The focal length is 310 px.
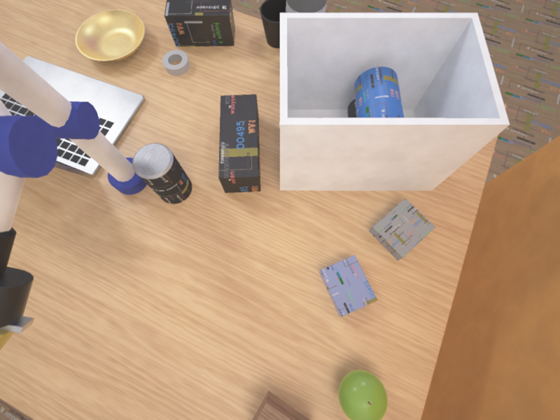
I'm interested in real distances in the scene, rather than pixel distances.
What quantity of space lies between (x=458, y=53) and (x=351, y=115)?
0.637 ft

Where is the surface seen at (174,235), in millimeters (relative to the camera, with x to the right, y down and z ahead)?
(-198, 48, 580)

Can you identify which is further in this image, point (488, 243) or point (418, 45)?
point (488, 243)

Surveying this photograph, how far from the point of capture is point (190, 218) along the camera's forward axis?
23.26 inches

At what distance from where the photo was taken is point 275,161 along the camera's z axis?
632 millimetres

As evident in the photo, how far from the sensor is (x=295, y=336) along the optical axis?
1.709ft

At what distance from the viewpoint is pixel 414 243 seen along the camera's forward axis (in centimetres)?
54.5

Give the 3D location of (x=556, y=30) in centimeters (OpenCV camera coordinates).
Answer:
(170.2, -110.4, 189.3)

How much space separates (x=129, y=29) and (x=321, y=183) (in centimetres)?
61.1

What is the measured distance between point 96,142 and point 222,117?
219 millimetres

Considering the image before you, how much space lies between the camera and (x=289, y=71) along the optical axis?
1.856ft

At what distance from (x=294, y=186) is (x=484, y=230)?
0.594 m

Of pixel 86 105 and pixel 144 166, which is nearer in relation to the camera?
pixel 86 105

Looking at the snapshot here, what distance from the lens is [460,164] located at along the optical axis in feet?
1.662

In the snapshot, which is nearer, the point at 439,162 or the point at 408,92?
the point at 439,162

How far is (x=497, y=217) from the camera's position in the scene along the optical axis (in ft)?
2.643

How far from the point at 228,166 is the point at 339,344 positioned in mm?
362

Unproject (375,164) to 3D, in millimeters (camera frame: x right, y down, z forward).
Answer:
(157, -75, 505)

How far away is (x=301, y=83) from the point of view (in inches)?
23.47

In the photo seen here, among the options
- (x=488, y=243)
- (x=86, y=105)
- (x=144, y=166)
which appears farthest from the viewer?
(x=488, y=243)

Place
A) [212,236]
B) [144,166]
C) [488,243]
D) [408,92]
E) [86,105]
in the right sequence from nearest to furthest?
1. [86,105]
2. [144,166]
3. [212,236]
4. [408,92]
5. [488,243]

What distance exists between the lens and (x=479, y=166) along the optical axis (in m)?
0.626

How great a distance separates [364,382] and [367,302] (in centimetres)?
12.1
